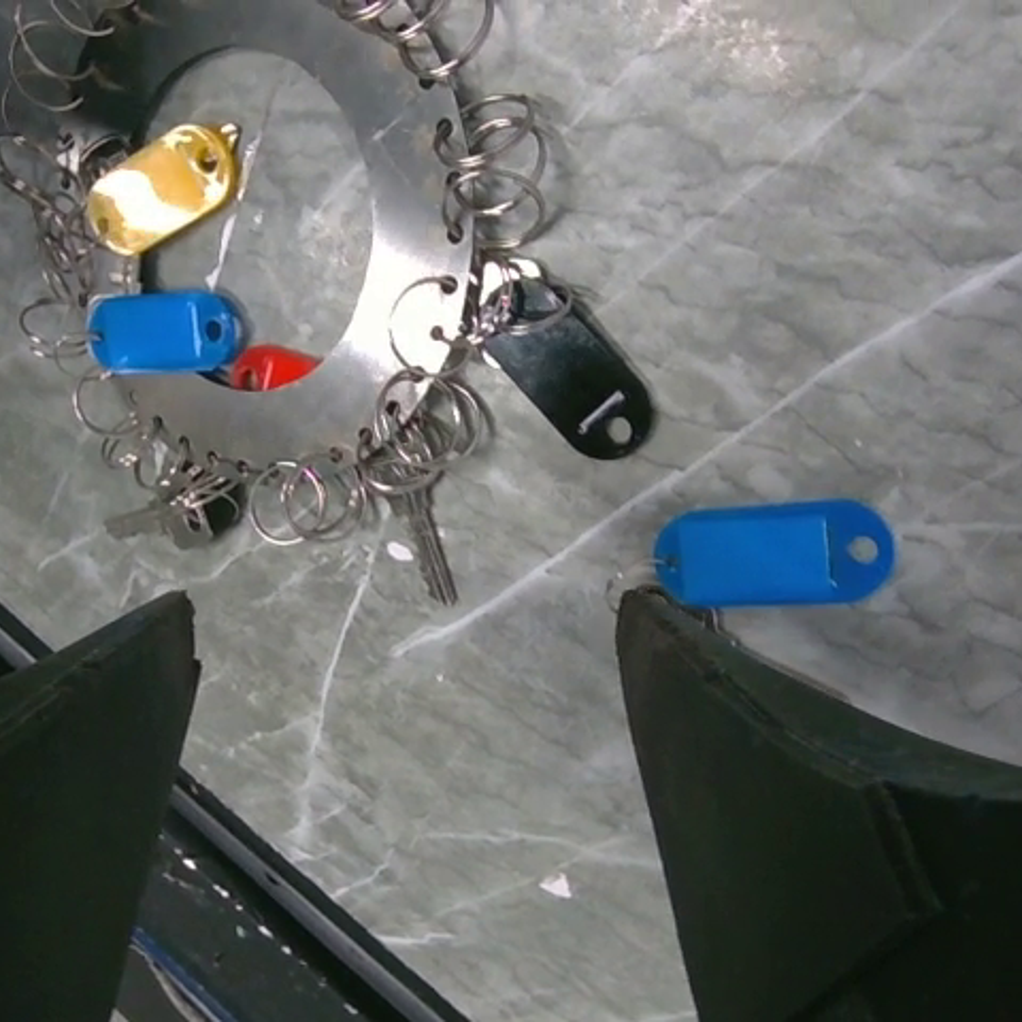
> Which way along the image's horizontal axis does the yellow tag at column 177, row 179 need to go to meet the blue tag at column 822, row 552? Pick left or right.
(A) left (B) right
B
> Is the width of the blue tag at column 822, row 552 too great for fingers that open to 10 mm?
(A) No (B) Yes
B
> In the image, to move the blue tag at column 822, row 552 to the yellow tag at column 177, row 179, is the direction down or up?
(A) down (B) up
B
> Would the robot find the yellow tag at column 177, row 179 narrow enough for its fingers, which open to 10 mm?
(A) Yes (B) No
B
